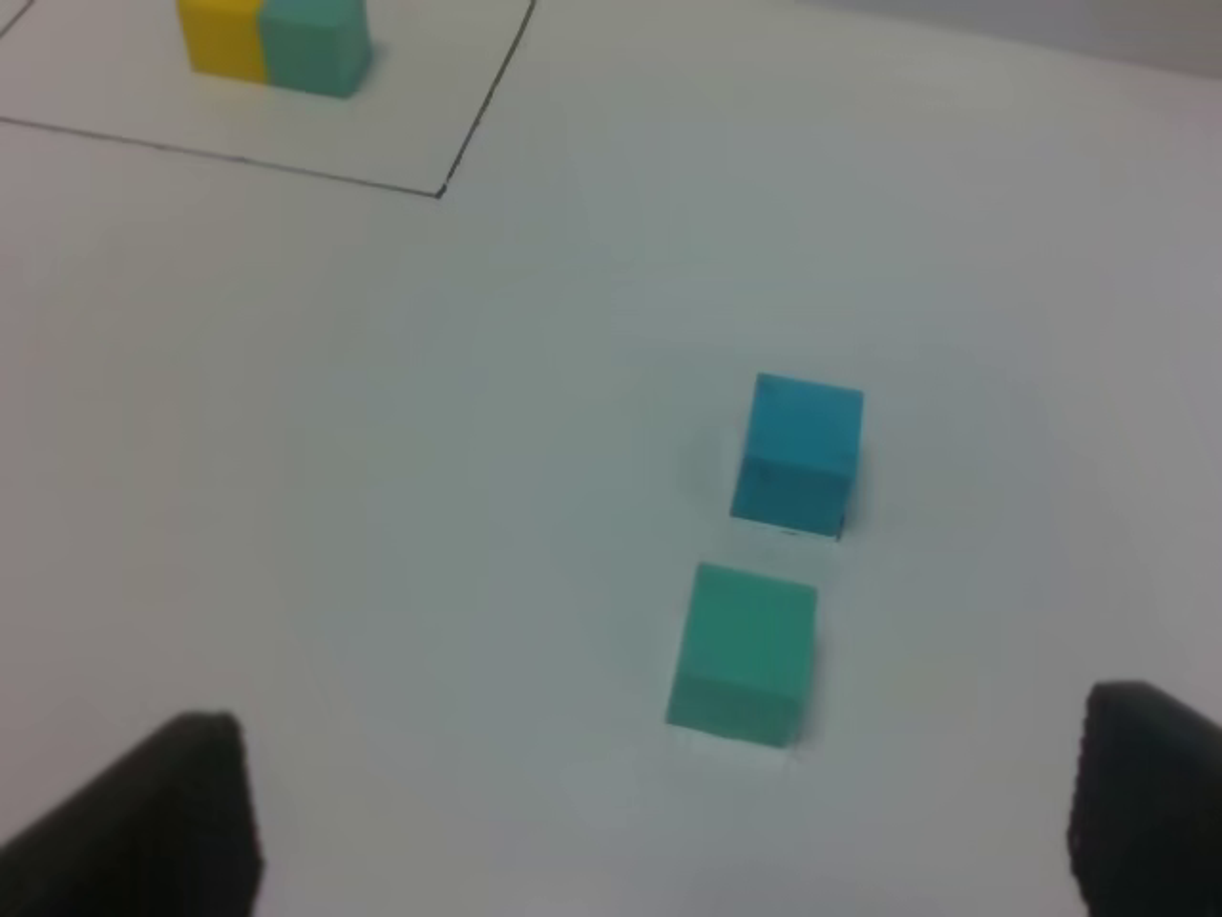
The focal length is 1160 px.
<question>Can you estimate how wide the blue block seen at (x=804, y=438) actually is? Roughly is fine. Spell it out.</question>
<answer>Four centimetres.</answer>
<question>The teal-green cube seen at (x=745, y=669) — how wide is it in reality? Roughly is fine. Spell it out.</question>
<answer>Four centimetres.</answer>
<question>For this image, determine the depth of the teal-green cube seen at (x=745, y=669). Roughly is fine. Spell it out.</question>
<answer>Thirty-five centimetres.</answer>
<question>Let me check the distance from the teal-green block seen at (x=316, y=39) to the teal-green cube seen at (x=745, y=669). Roughly is fine. Spell it out.</question>
<answer>Thirty-six centimetres.</answer>
